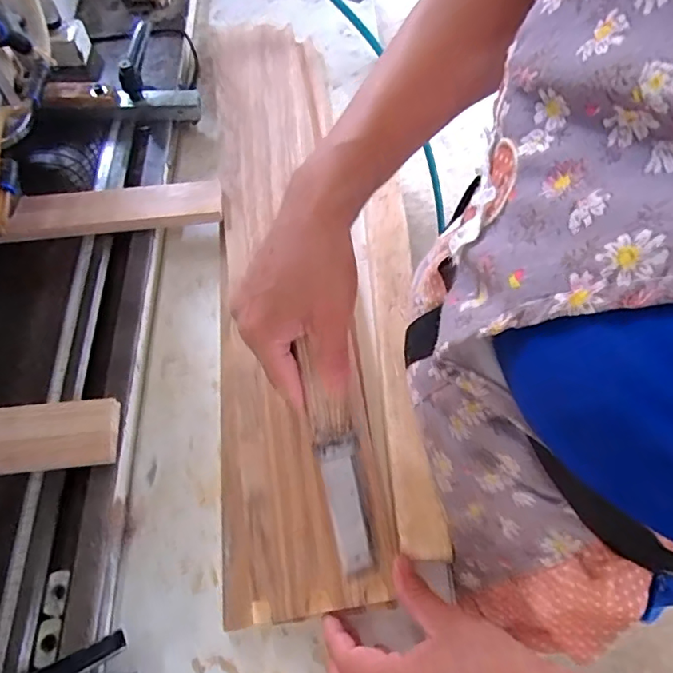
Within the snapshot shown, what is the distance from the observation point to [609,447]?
0.605 feet

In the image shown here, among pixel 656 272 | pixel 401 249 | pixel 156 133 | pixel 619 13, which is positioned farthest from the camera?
pixel 156 133

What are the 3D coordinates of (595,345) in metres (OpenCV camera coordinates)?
(0.085, 0.003, 0.169)

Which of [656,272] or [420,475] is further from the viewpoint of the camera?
[420,475]

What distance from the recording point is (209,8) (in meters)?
0.70

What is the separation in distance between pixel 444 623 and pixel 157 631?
198 mm

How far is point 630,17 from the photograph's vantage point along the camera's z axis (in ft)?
0.59

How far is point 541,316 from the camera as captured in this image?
0.19 m

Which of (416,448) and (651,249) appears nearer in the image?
(651,249)

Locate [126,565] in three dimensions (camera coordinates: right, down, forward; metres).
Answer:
(-0.153, 0.167, 0.377)

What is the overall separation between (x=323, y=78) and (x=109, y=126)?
258mm

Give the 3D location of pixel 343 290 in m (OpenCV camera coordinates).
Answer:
(0.004, -0.027, 0.305)

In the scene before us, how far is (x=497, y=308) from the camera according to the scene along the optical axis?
0.22 metres

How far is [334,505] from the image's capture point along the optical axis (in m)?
0.34

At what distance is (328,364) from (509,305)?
13.5 cm

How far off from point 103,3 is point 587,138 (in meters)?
0.69

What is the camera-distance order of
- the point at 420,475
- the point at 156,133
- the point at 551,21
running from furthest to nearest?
the point at 156,133
the point at 420,475
the point at 551,21

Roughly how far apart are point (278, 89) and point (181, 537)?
0.47 metres

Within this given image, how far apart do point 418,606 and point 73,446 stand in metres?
0.27

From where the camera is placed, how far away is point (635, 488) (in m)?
0.18

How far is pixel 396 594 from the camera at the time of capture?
34.8cm

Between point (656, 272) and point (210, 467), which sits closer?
point (656, 272)

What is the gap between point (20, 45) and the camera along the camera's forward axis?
0.43m
